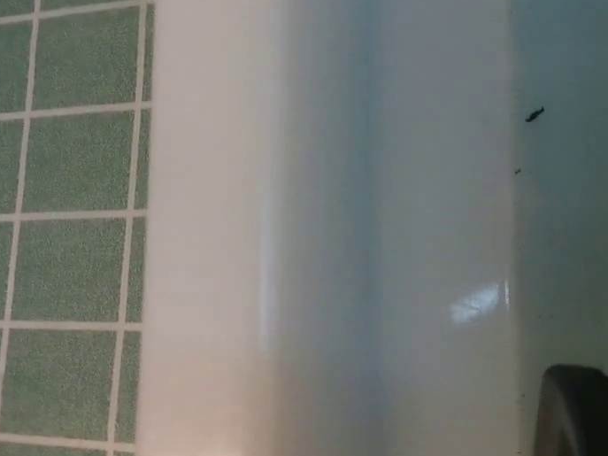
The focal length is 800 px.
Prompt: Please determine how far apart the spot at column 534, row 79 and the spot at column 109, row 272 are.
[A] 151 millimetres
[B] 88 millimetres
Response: A

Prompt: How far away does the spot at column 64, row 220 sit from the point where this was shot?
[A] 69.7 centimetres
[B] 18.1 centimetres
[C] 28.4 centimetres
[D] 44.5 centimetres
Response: C

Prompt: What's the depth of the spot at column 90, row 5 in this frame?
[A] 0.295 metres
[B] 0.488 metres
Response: A

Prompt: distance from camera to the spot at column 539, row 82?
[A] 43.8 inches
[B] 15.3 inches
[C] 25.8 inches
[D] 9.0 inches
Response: D

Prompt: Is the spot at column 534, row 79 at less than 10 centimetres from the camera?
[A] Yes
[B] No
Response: B

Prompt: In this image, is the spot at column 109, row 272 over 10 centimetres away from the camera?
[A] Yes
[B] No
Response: A

